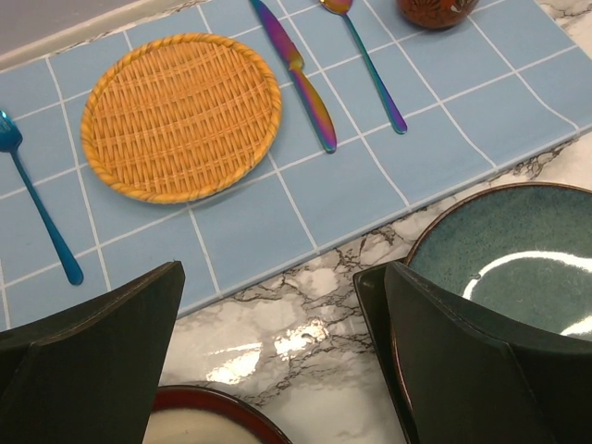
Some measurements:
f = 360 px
If this photo were cropped to just its right half, would most of the teal plate near <511, 249> survive the crop? Yes.
If you subtract the horizontal image position of the spoon near <389, 105> from that of the knife near <287, 50>, measured from the left edge, is the result positive? No.
Pushed sideways the short way to the frame's border, which border does the spoon near <389, 105> hit, right or left? Right.
